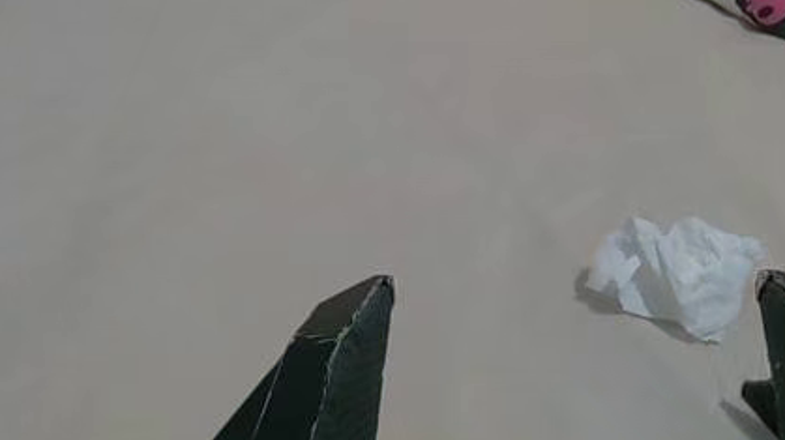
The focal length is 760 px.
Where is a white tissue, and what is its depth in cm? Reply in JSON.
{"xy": [686, 274], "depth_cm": 28.9}
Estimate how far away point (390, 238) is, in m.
0.31
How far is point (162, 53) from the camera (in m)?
0.44
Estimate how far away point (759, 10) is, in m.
0.57
